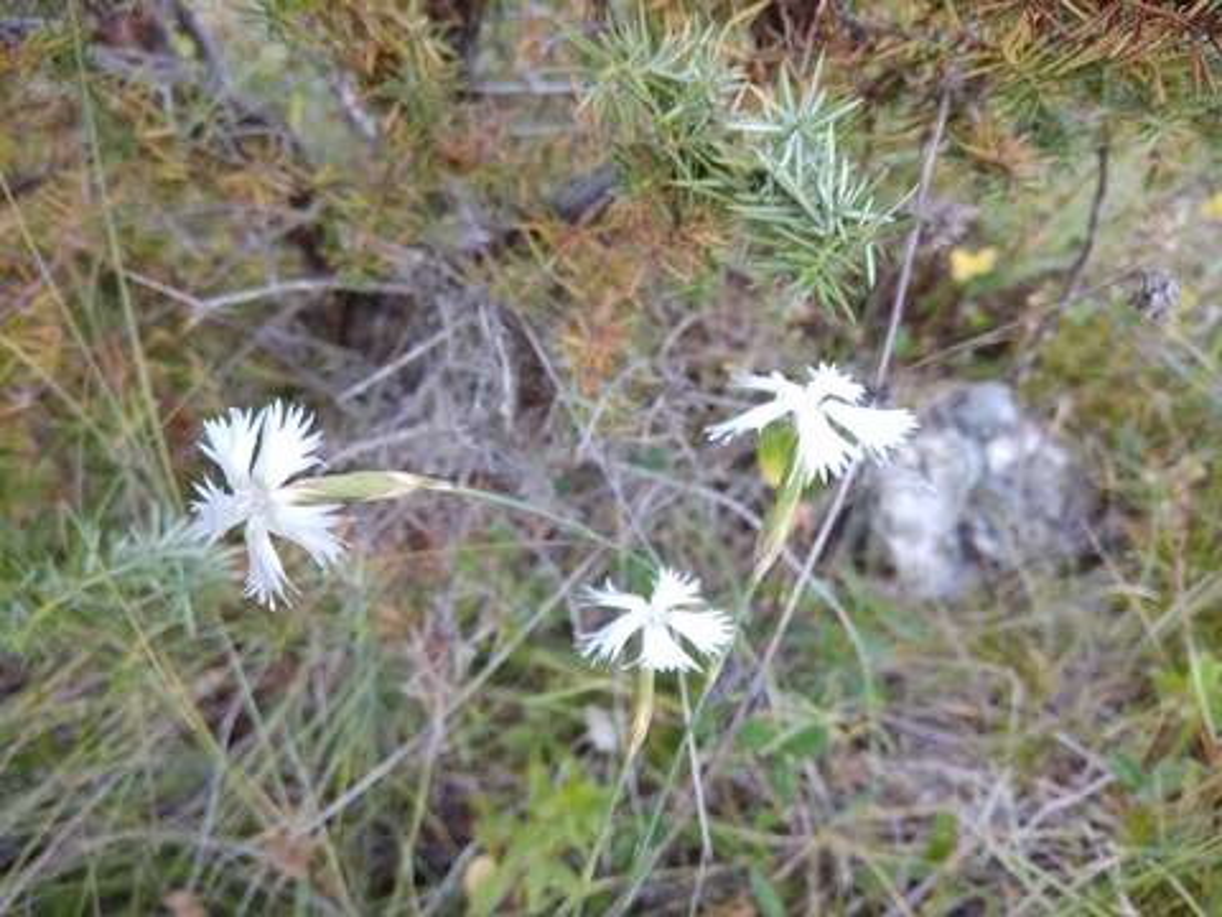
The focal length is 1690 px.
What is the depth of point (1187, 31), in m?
0.301
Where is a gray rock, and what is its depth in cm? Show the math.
Position in the image: (978, 497)
Edge pixels: (871, 541), (1073, 457)
Size in pixels = sqrt((1073 - 871)^2 + (541 - 457)^2) = 219 px
Physical size: about 6.2 cm
Depth = focal length * physical size / size in pixels = 1690 * 6.2 / 219 = 47.8 cm
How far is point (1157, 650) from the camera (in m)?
0.436
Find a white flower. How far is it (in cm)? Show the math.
Position in the image: (821, 421)
Edge pixels: (711, 426), (907, 436)
Size in pixels = sqrt((907 - 711)^2 + (436 - 426)^2) = 196 px
Physical size: about 3.3 cm
Depth = focal length * physical size / size in pixels = 1690 * 3.3 / 196 = 28.5 cm
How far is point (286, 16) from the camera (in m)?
0.330
